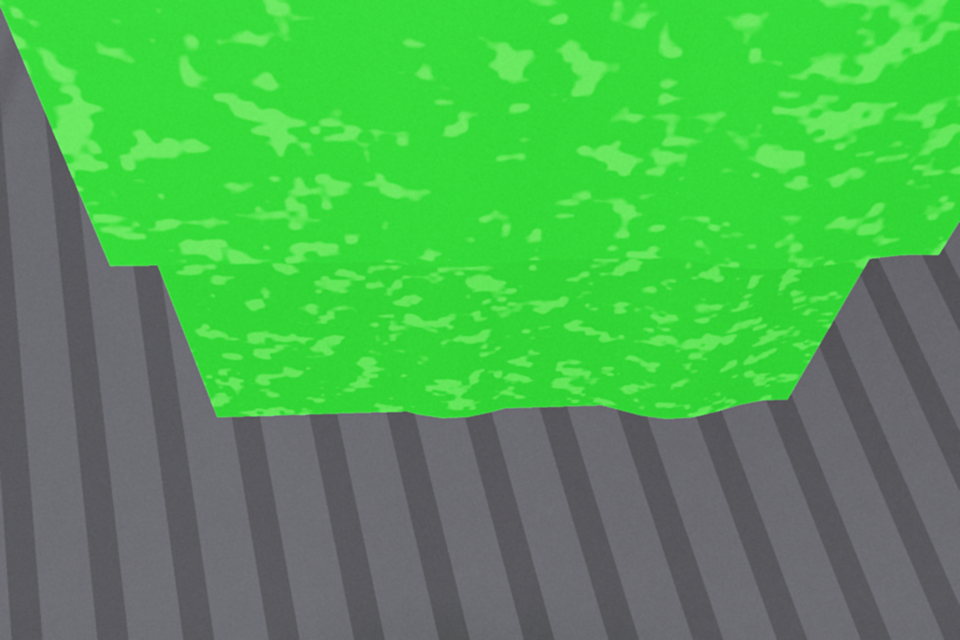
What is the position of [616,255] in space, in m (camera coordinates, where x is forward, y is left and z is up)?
(0.247, -0.027, 0.013)

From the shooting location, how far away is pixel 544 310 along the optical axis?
0.31 m

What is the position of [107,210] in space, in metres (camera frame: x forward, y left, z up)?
(0.229, 0.068, 0.020)

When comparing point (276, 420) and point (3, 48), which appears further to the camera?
point (3, 48)

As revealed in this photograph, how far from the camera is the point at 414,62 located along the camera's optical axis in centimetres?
19.6

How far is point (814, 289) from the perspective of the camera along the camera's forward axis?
0.30 meters

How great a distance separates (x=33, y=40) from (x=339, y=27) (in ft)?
0.15

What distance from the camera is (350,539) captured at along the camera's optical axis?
510 mm

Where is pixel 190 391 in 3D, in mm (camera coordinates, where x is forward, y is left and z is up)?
(541, 125, -31)

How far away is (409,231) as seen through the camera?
0.775 ft

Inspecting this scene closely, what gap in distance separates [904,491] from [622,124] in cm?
36.4

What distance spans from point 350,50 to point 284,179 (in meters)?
0.04

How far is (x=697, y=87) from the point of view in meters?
0.20

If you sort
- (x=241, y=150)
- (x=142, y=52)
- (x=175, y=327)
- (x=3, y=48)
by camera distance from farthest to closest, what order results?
1. (x=3, y=48)
2. (x=175, y=327)
3. (x=241, y=150)
4. (x=142, y=52)

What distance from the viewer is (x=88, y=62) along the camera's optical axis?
0.642 ft

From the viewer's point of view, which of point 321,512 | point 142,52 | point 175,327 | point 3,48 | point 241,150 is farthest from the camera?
point 3,48

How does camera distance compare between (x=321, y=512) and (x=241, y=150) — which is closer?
(x=241, y=150)

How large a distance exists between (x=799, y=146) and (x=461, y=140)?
5.8 centimetres

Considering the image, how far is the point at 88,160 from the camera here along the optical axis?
0.710 feet

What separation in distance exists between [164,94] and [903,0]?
0.378 ft

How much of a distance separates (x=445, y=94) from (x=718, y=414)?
0.36 metres

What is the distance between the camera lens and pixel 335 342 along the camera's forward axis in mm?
318
